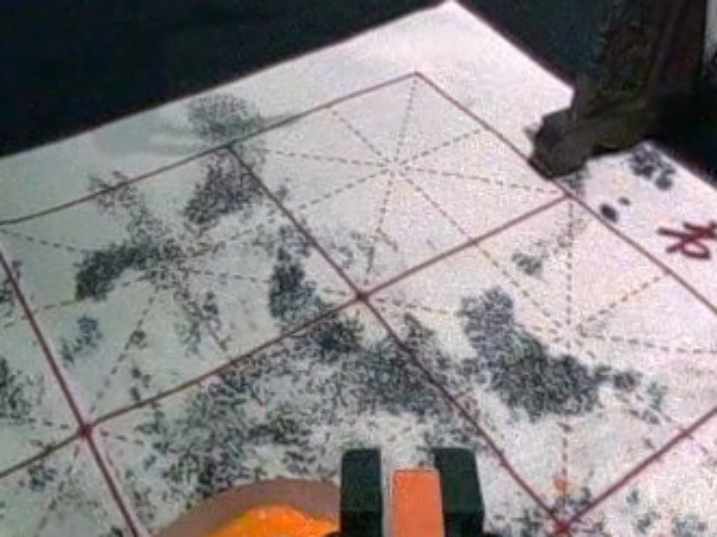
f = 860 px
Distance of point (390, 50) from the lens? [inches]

Point (390, 50) sits about 15.8 inches away.

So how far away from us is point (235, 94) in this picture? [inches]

Estimated at 14.7 inches.

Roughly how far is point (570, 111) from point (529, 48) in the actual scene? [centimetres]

About 8.9 centimetres, straight-line.

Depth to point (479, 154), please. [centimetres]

Its depth is about 34.8 centimetres.

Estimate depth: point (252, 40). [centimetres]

Approximately 40.5 centimetres.

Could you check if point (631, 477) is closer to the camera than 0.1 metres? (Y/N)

N

